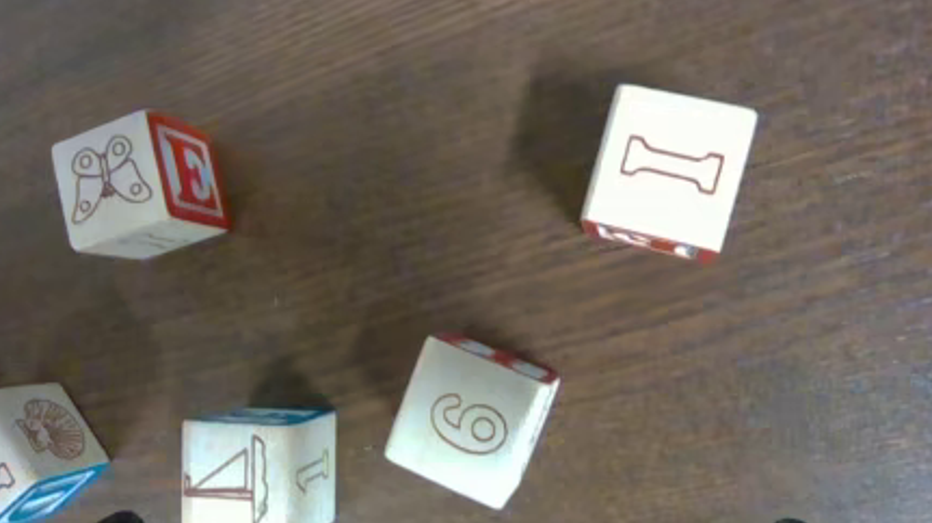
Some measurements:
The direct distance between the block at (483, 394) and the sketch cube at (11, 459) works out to 5 in.
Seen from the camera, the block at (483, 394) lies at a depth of 6 in.
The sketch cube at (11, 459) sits 7 in from the camera.
